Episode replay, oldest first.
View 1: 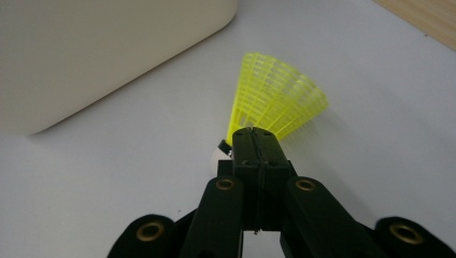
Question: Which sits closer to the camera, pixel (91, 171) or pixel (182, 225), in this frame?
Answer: Pixel (182, 225)

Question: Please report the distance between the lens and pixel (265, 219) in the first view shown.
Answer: 7.6 centimetres

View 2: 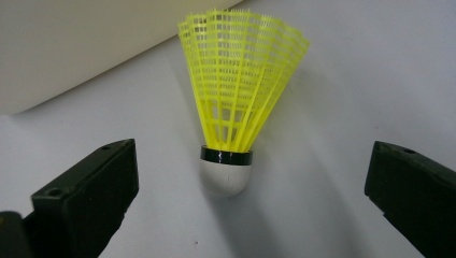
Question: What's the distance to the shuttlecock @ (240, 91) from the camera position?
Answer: 10.7 centimetres

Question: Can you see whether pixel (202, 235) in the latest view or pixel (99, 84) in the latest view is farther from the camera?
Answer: Pixel (99, 84) in the latest view

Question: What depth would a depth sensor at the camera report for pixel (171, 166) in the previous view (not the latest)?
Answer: 18.0 centimetres

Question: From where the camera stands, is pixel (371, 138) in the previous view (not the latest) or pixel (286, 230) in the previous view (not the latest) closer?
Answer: Pixel (286, 230) in the previous view (not the latest)

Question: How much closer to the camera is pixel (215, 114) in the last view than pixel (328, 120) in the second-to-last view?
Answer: 6.4 centimetres

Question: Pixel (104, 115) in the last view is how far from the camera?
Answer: 15.7 centimetres

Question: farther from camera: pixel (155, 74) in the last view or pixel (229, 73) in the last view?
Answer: Pixel (155, 74) in the last view

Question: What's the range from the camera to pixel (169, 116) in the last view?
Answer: 15.0 centimetres

